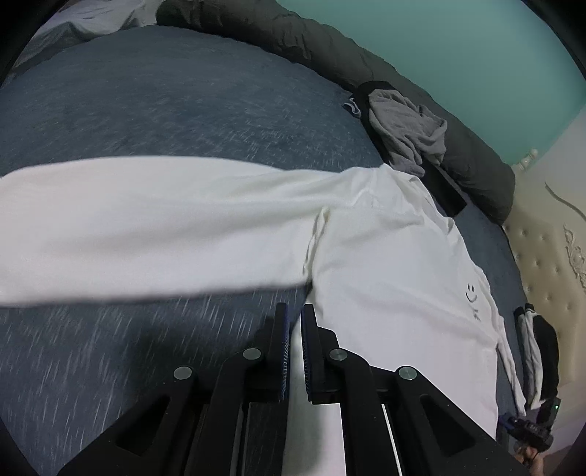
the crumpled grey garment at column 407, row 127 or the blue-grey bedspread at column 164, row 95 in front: the blue-grey bedspread
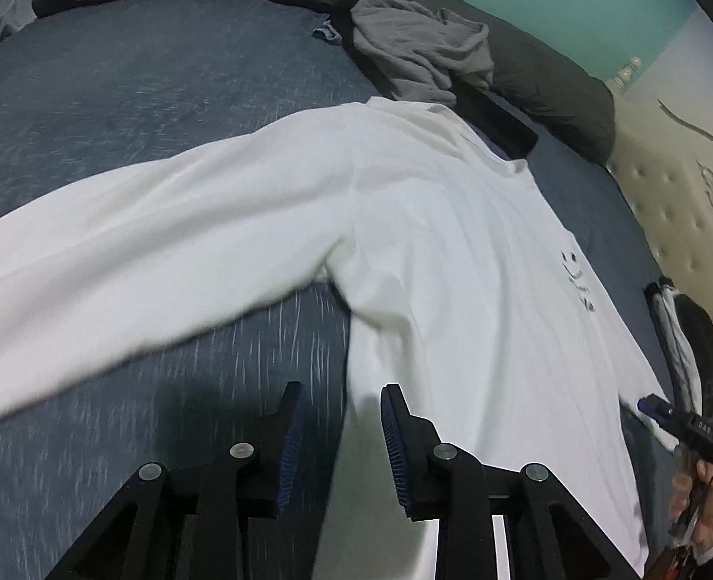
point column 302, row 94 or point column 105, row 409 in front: point column 105, row 409
